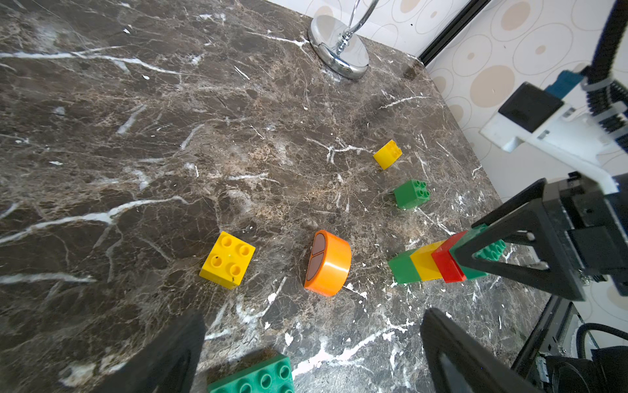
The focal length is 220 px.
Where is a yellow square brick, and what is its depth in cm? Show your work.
Location: (389, 153)
Edge pixels: (378, 163), (397, 146)
Size in the image = sqrt((397 - 378)^2 + (163 - 146)^2) = 25 px
Actual size ≈ 4.6 cm
Distance = focal length * actual size / size in the image = 220 * 4.6 / 25 = 40.5 cm
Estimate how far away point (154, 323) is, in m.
0.171
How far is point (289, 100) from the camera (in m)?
0.341
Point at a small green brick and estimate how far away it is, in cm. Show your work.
Location: (410, 193)
Edge pixels: (405, 182), (416, 206)
Size in the image = sqrt((416 - 405)^2 + (206 - 182)^2) = 26 px
Actual size ≈ 4.0 cm
Distance = focal length * actual size / size in the image = 220 * 4.0 / 26 = 33.8 cm
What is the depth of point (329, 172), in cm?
32.4
